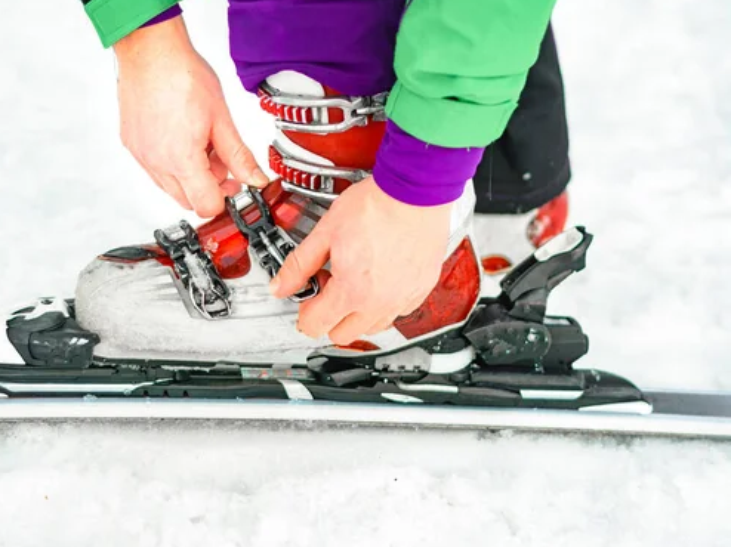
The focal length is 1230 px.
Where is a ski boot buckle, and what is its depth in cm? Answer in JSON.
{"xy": [267, 240], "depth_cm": 110.5}
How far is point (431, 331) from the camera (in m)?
1.13
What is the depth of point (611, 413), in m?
1.15
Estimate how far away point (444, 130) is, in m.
0.89
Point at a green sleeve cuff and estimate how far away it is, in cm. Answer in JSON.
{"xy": [447, 119], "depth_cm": 88.5}
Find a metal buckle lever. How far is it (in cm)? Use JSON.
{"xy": [330, 102], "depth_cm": 102.6}
